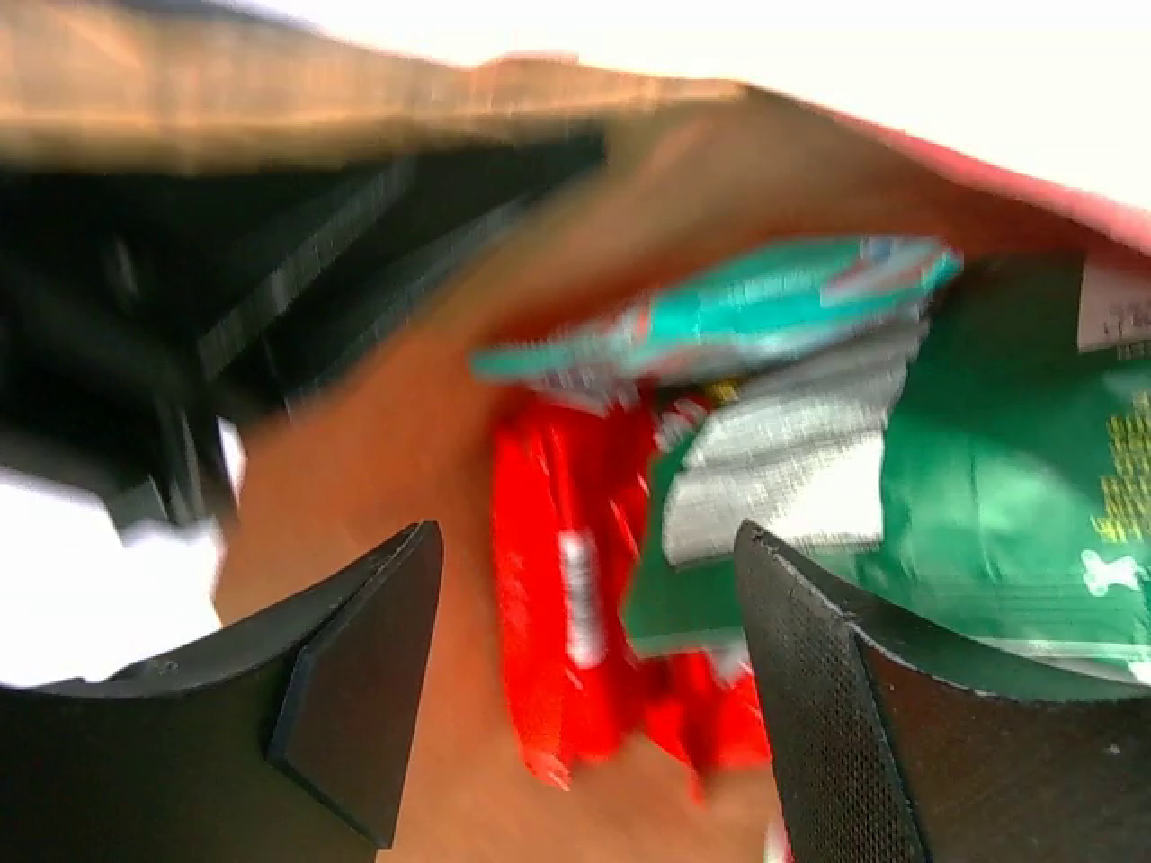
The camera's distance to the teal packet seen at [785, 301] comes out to 7 inches.
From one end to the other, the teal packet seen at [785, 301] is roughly 5 inches.
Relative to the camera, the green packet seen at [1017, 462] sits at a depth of 5 inches.
